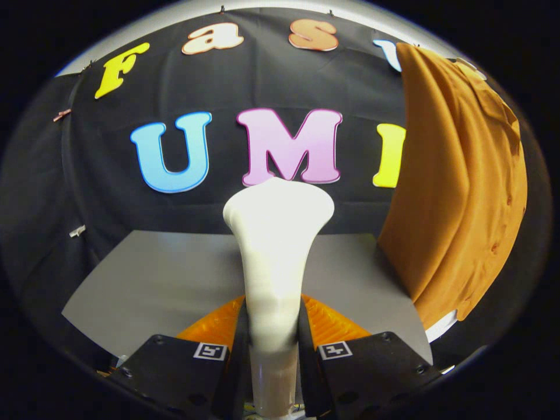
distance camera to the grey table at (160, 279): 241 mm
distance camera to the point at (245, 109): 564 mm
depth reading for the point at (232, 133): 601 mm
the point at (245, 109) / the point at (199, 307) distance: 651 mm
